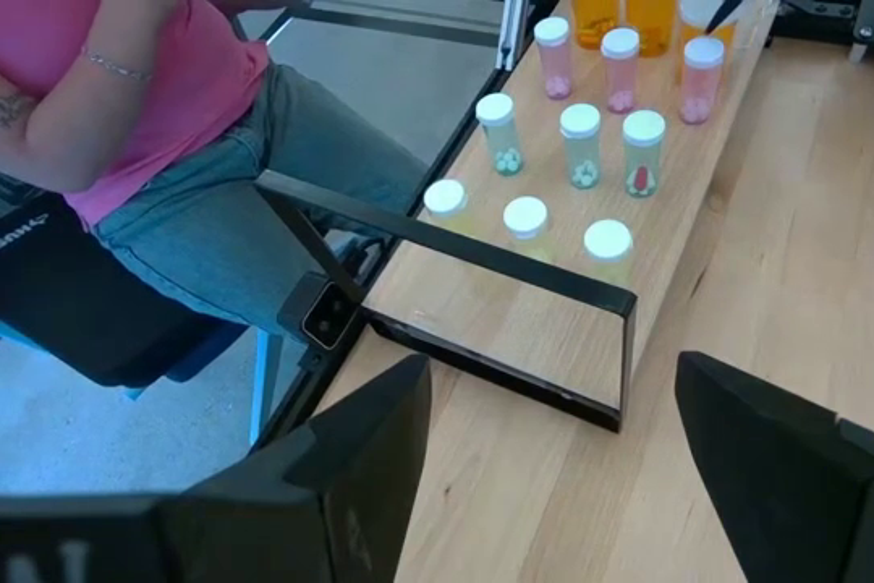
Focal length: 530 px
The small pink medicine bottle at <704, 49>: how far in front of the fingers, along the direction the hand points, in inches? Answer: roughly 11.9 in
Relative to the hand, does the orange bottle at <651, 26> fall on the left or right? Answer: right
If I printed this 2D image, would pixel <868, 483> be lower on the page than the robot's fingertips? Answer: yes
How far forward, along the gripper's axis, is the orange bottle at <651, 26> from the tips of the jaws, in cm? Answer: roughly 38.7 cm
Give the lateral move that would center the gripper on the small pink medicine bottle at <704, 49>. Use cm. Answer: right by 12.1 cm
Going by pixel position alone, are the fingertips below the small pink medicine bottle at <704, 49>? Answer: yes
